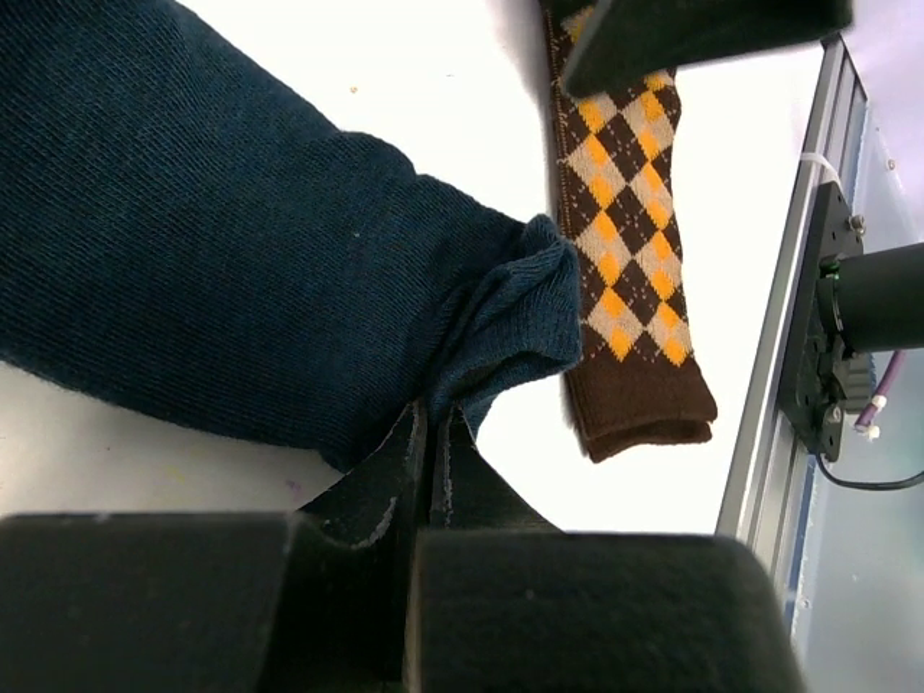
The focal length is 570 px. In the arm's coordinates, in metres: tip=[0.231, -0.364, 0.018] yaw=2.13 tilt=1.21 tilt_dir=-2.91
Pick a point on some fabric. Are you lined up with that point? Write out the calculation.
Fabric: at (228, 266)
Spot straight below the gripper: (431, 417)
Offset right in the image ~ -0.057 m
Offset up in the image ~ 0.028 m
Image right, in the arm's axes = (cos(yaw), sin(yaw)) = (cos(2.13), sin(2.13)) = (-0.531, 0.848)
Image up, in the arm's axes = (-sin(yaw), cos(yaw)) = (-0.848, -0.531)
Move = offset right * image right + offset up * image up = -0.057 * (-0.531, 0.848) + 0.028 * (-0.848, -0.531) = (0.007, -0.063) m
New position = tip + move = (0.231, -0.364) + (0.007, -0.063) = (0.238, -0.427) m
Distance to move = sqrt(0.007**2 + (-0.063)**2) = 0.063 m
Lined up (within 0.02 m)? 0.063 >= 0.02, so no
